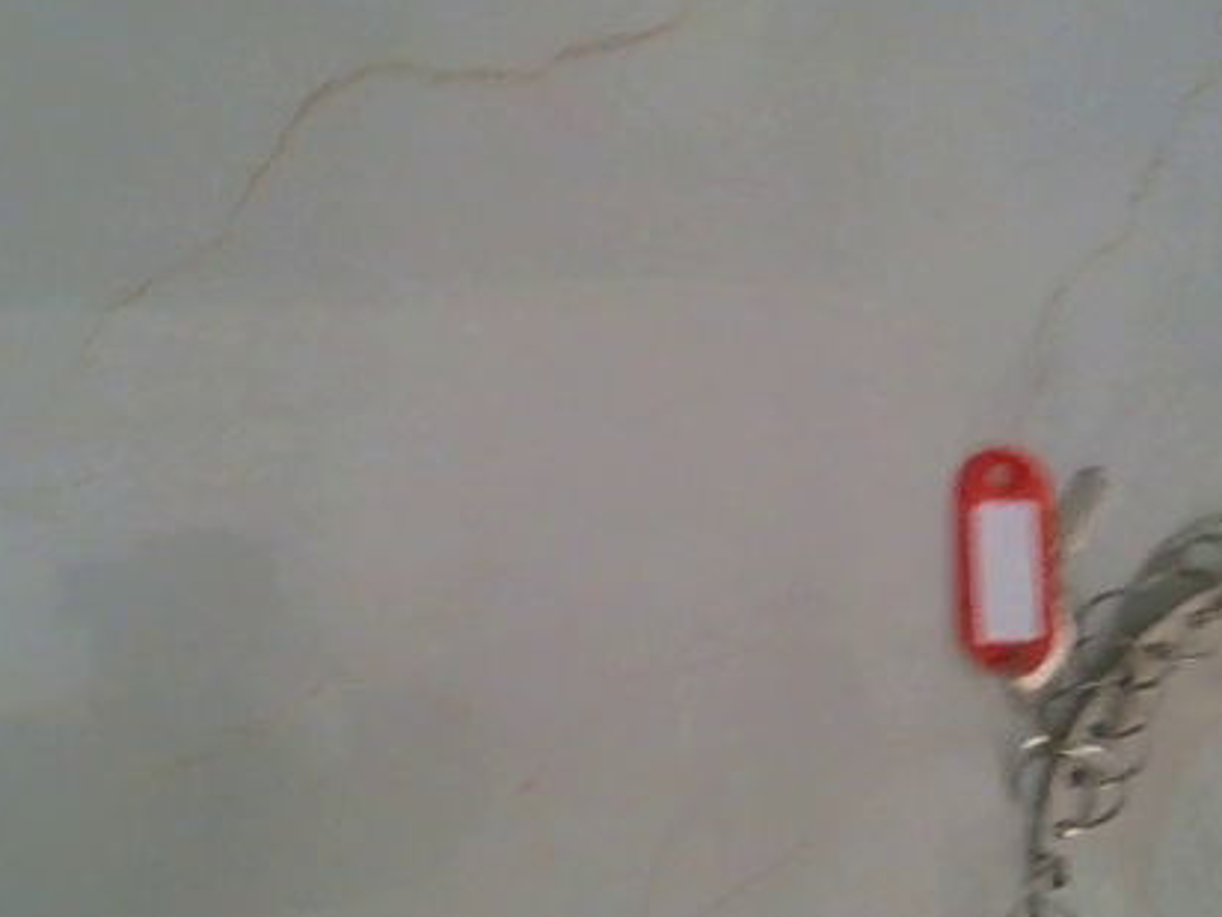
(1) The length of the tag is what?
Solution: Probably 4.9 cm.
(2) In this picture, how far from the camera is the tag?
Solution: Roughly 25.0 cm.
